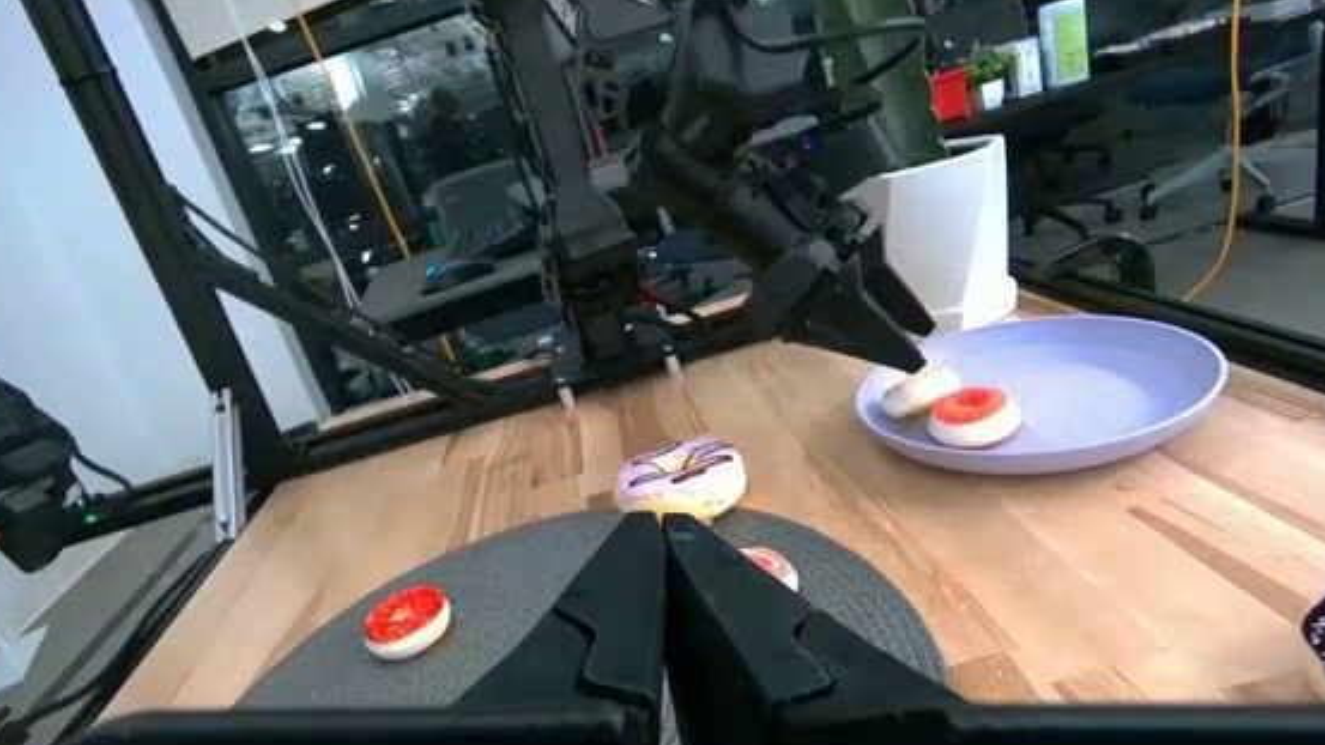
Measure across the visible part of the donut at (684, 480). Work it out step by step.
Real size ≈ 7.8 cm
Edges: (622, 468), (745, 483)
Size in the image = √((745 − 622)² + (483 − 468)²) = 124 px
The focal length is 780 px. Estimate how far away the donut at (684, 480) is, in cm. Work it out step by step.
Depth = focal length × real size / size in the image = 780 × 7.8 / 124 = 49.1 cm
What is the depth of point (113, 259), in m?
2.87
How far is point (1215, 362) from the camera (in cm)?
42.7
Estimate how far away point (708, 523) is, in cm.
46.8
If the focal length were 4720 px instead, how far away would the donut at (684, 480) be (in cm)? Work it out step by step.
Depth = focal length × real size / size in the image = 4720 × 7.8 / 124 = 296.9 cm
